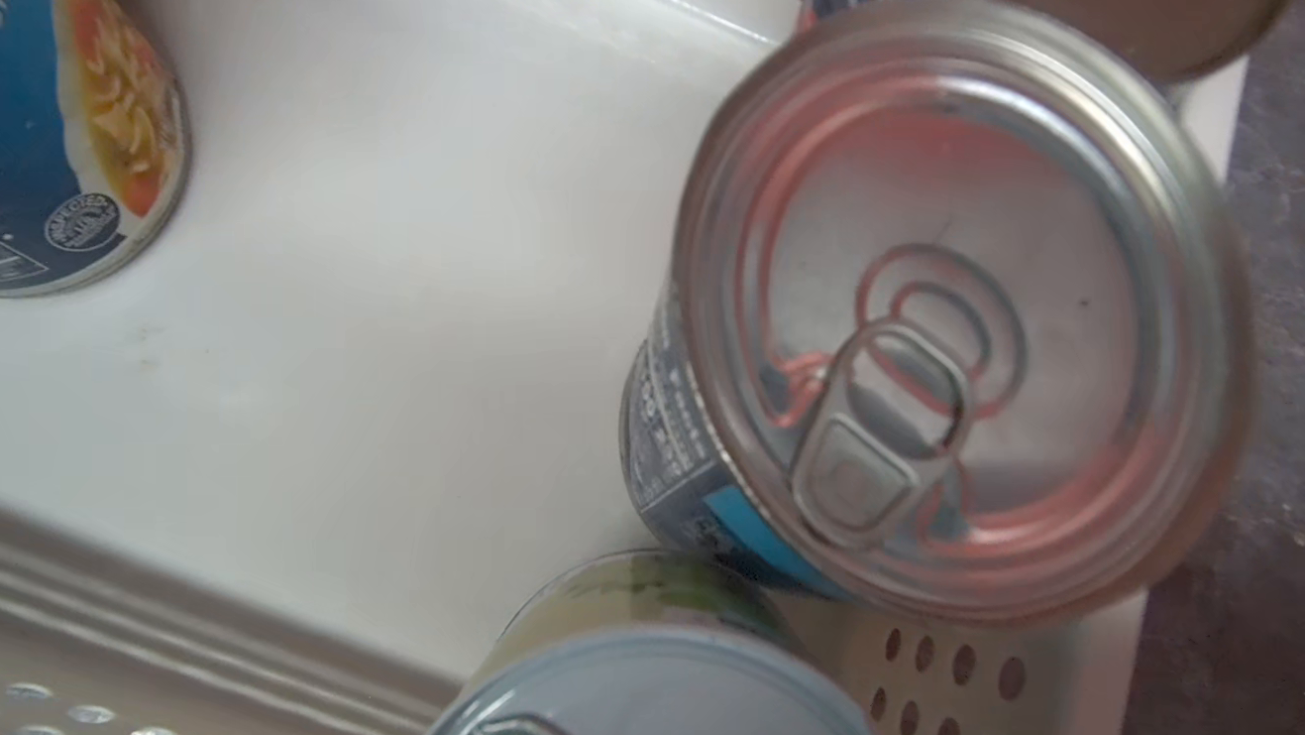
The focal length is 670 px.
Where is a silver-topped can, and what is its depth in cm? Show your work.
Location: (936, 396)
Endpoints: (876, 604), (1053, 21)
Apparent size = √((1053 - 876)² + (604 - 21)²) = 609 px
Actual size ≈ 8.3 cm
Distance = focal length × actual size / apparent size = 670 × 8.3 / 609 = 9.1 cm
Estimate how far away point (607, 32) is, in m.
0.21
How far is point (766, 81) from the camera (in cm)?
9.4
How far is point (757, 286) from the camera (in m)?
0.09
